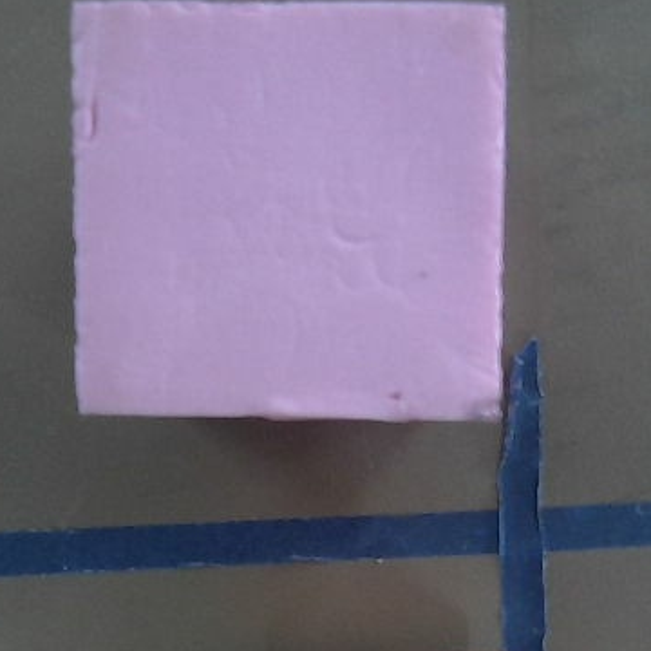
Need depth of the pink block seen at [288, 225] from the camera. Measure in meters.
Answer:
0.119 meters.
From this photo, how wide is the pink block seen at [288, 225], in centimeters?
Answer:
6.0 centimeters.
